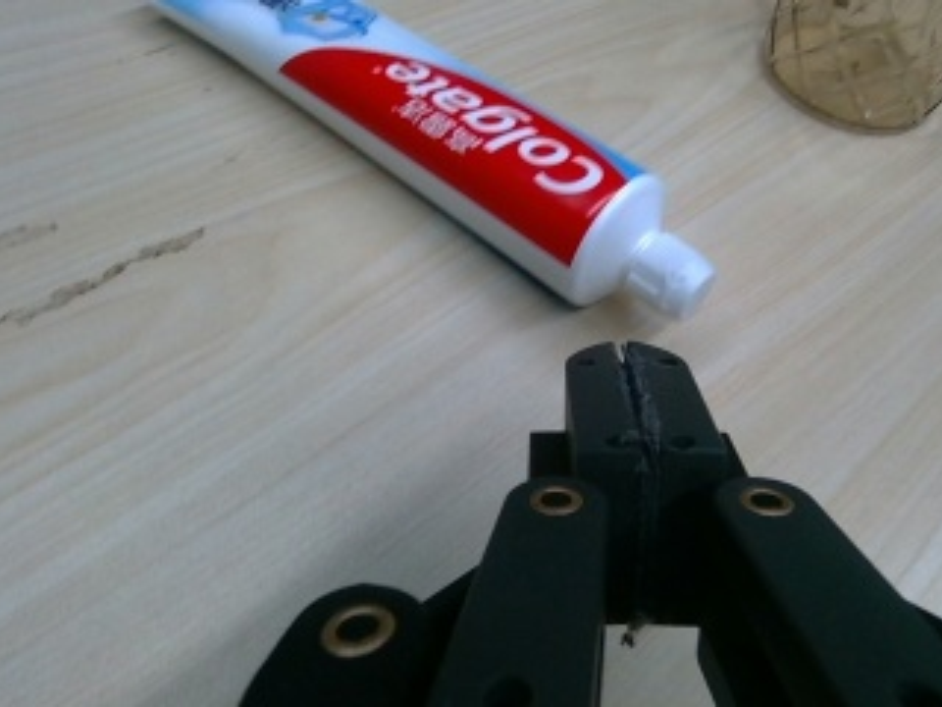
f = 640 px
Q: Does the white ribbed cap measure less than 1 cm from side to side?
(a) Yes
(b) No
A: b
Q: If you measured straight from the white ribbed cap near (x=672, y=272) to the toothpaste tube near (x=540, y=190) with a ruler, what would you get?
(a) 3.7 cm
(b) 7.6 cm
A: a
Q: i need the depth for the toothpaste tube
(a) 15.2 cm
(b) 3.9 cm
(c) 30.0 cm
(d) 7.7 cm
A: a
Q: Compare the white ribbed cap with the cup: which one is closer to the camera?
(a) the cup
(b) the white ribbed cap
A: b
